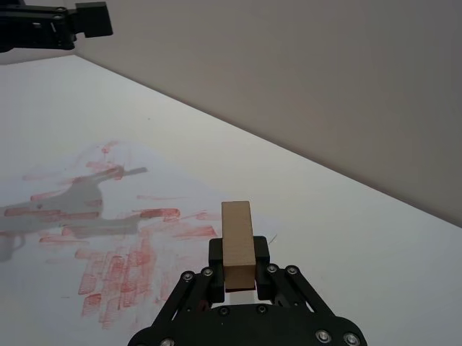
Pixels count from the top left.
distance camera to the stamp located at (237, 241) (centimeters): 16
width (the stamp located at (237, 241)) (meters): 0.02
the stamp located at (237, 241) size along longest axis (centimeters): 5
